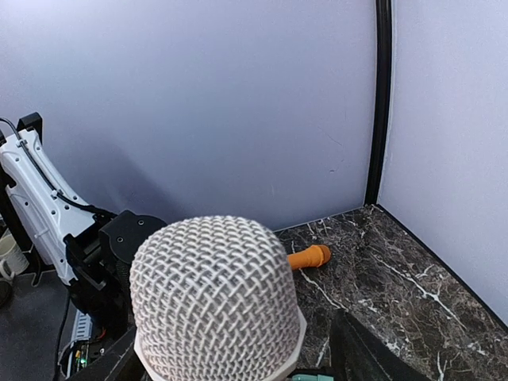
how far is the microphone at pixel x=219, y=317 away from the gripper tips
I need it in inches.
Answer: 1.7
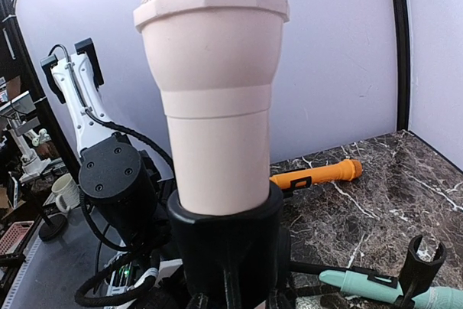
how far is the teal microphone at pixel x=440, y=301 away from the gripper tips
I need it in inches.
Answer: 13.3
